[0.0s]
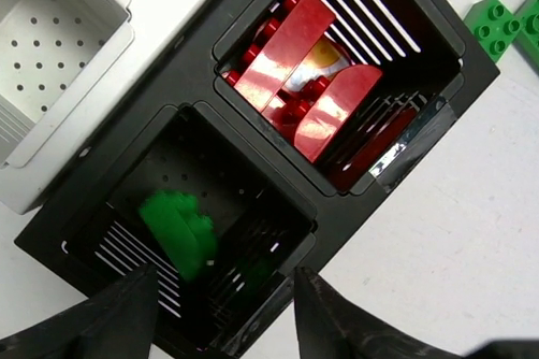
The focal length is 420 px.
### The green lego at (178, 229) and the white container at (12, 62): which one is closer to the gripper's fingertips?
green lego

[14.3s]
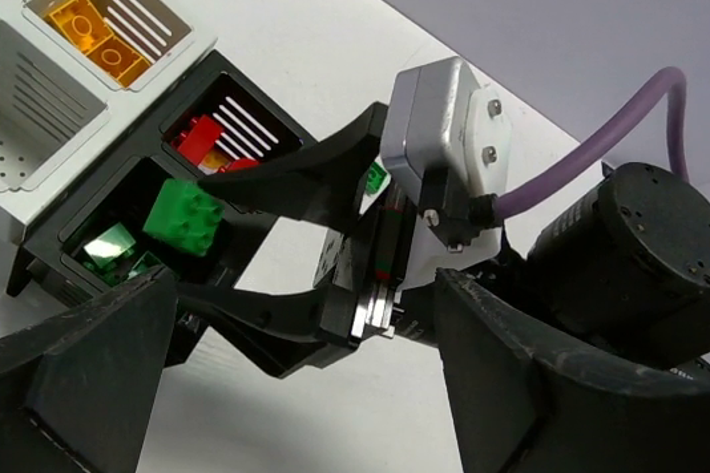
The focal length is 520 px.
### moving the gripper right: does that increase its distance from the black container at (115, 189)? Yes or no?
Yes

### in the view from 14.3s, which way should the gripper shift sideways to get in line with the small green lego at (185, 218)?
left

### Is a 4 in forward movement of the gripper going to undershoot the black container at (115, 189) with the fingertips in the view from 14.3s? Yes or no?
Yes

